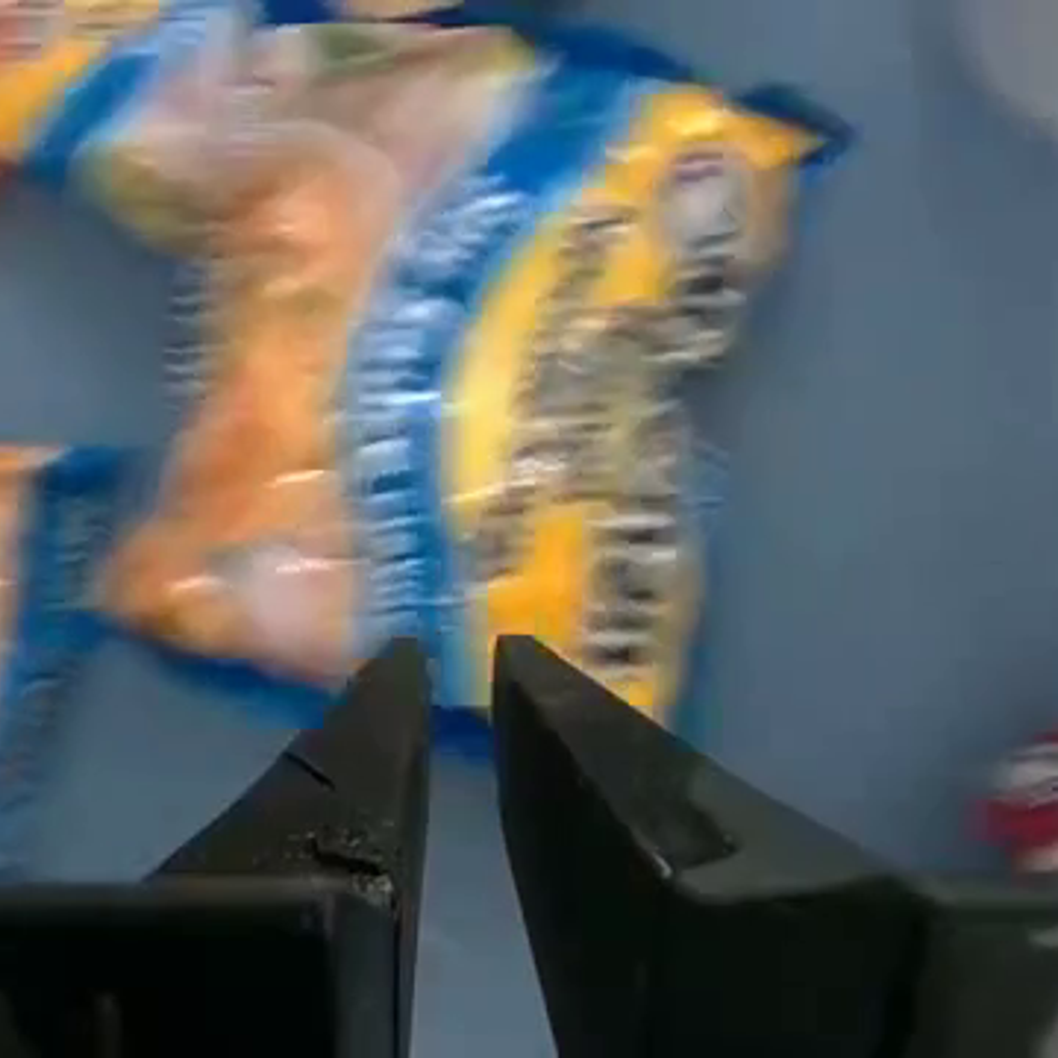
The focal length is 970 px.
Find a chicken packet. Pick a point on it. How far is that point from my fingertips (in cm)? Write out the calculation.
Where the fingertips would meet: pixel (483, 690), depth ≈ 10.9 cm
Chicken packet: pixel (495, 239), depth ≈ 16.8 cm
Forward = object depth − fingertip depth = 16.8 − 10.9 = 5.9 cm
Right of the fingertips ≈ 0.8 cm
Down from the fingertips ≈ -6.8 cm
Straight-line distance = √(forward² + right² + down²) = √(5.9² + 0.8² + (-6.8)²) = 9.0 cm
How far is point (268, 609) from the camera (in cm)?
16.7
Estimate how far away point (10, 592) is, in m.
0.208
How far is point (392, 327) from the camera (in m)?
0.168
